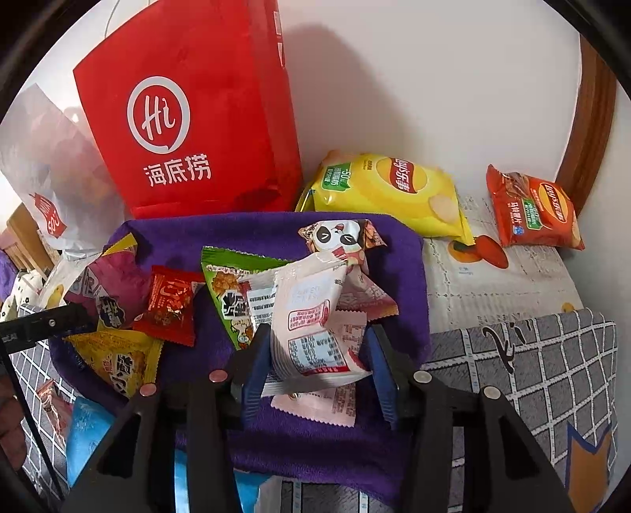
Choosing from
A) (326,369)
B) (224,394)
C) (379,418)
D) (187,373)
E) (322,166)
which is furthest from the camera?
(322,166)

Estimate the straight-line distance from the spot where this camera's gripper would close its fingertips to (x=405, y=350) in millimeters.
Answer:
54

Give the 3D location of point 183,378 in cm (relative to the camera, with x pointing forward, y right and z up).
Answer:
(15.4, -10.7, -8.6)

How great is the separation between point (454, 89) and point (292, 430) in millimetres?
389

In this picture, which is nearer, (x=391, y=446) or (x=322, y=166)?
(x=391, y=446)

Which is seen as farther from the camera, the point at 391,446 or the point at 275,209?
the point at 275,209

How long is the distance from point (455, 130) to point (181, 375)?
41.0cm

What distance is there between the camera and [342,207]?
230 mm

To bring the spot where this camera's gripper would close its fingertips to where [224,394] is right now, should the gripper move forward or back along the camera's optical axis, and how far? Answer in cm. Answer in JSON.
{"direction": "back", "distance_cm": 6.2}

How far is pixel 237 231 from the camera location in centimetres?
23.6

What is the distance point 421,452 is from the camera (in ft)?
0.14

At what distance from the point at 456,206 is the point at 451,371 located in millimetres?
174

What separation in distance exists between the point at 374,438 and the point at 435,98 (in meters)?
0.36

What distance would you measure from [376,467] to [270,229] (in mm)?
214

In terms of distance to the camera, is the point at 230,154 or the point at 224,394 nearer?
the point at 224,394

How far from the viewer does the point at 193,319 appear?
0.620 ft

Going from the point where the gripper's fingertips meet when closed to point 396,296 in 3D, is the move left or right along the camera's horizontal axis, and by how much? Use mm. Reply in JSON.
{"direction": "right", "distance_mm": 54}

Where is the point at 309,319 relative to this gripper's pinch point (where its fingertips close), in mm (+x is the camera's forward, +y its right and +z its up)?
(-28, -6, 15)

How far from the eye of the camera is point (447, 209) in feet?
0.75

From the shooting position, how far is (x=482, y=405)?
55 mm

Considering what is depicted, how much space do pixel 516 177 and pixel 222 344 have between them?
400 mm

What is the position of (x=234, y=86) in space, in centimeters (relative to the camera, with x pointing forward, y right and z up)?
(13.8, -6.5, 13.8)

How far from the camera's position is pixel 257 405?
73 millimetres

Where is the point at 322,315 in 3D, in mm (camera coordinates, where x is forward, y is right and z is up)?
(100, 1, -20)

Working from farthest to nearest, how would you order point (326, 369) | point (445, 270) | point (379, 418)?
point (445, 270) → point (379, 418) → point (326, 369)

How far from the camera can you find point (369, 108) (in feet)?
0.82

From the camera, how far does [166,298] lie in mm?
173
